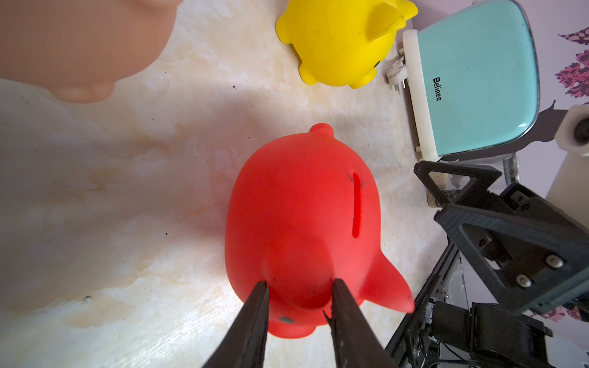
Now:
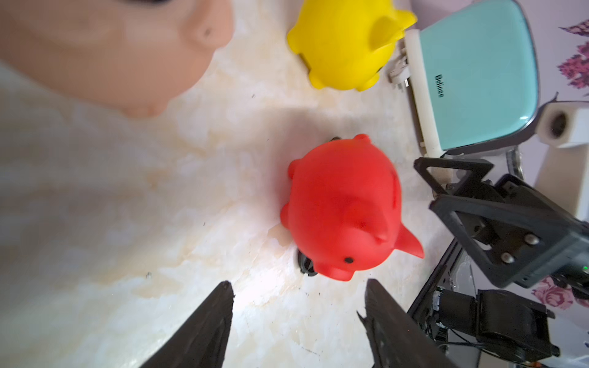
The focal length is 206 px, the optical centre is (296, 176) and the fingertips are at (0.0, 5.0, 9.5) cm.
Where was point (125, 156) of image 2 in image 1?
[62, 149]
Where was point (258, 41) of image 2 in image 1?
[242, 26]
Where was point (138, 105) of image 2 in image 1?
[69, 81]
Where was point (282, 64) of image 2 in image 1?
[269, 54]
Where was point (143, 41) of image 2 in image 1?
out of view
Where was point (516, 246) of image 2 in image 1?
[534, 268]
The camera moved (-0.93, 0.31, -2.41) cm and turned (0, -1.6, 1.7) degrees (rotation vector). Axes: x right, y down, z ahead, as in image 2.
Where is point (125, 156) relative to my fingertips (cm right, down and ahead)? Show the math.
Same point in image 1: (62, 149)
Lens distortion: small
With the camera's turn undone = (62, 149) rotated by (0, 1.6, -1.7) degrees = (74, 156)
Parallax in x = 74 - 125 = -51 px
Pixels from centre = 74 - 296 = -222 px
Depth = (focal length × move right - pixels from centre × move ahead) / parallax = (206 × (-0.93) - (-222) × (-2.41)) / (-51) = (-191.58 - 535.02) / (-51) = -726.6 / (-51) = 14.2 cm
Right of the camera = (x - centre x) × depth / focal length = (125 - 296) × 14.2 / 206 = -11.8 cm
Down from the camera = (y - centre y) × depth / focal length = (156 - 176) × 14.2 / 206 = -1.4 cm
From the fingertips = (right, down, depth) - fingertips = (-11.8, -1.4, 14.2) - (0.0, 5.0, 9.5) = (-11.8, -6.4, 4.7) cm
Between the fingers? no
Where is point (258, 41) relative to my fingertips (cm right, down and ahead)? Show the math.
Same point in image 1: (242, 26)
Lens distortion: small
With the camera's turn undone = (242, 26) rotated by (0, 1.6, -1.7) degrees = (244, 29)
Parallax in x = 244 - 258 = -14 px
Pixels from centre = 244 - 296 = -52 px
Depth = (focal length × move right - pixels from centre × move ahead) / parallax = (206 × (-0.93) - (-52) × (-2.41)) / (-14) = (-191.58 - 125.32) / (-14) = -316.9 / (-14) = 22.6 cm
Right of the camera ≈ -4.2 cm
Down from the camera ≈ -13.8 cm
From the fingertips = (right, down, depth) - fingertips = (-4.2, -13.8, 22.6) - (0.0, 5.0, 9.5) = (-4.2, -18.8, 13.1) cm
Between the fingers? no
